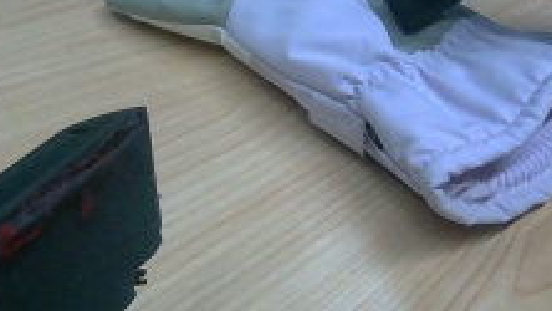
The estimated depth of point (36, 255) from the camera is 68 mm.
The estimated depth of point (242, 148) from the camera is 208 mm.
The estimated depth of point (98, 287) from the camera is 81 mm.
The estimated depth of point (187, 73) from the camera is 251 mm.
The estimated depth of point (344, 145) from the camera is 206 mm.
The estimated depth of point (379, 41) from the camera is 192 mm.
